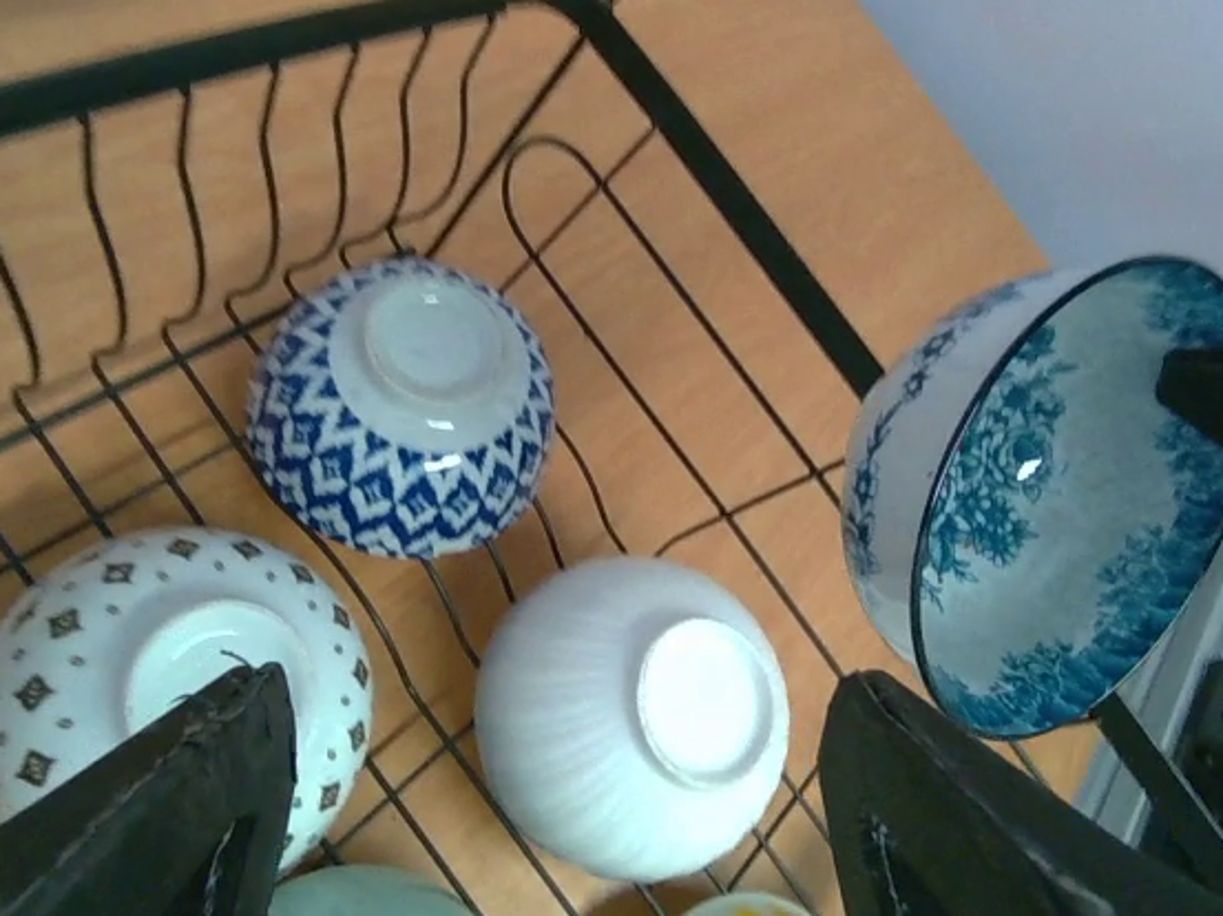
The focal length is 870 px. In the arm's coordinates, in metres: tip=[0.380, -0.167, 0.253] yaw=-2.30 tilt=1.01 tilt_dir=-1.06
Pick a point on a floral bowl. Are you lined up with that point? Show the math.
Floral bowl: at (1056, 494)
Going straight down, the gripper lands at: (228, 804)
Gap right in the picture ≈ 0.187 m
Gap up in the picture ≈ 0.079 m
Picture right, in the arm's axes = (cos(yaw), sin(yaw)) = (cos(-2.30), sin(-2.30)) = (-0.666, -0.746)
Picture up, in the arm's axes = (-sin(yaw), cos(yaw)) = (0.746, -0.666)
Move = gap right × picture right + gap up × picture up = 0.187 × (-0.666, -0.746) + 0.079 × (0.746, -0.666) = (-0.066, -0.192) m
Target = tip + move = (0.380, -0.167) + (-0.066, -0.192) = (0.314, -0.359) m
Distance to move = √((-0.066)² + (-0.192)²) = 0.203 m
Lined up (within 0.02 m)? 0.203 ≥ 0.02, so no
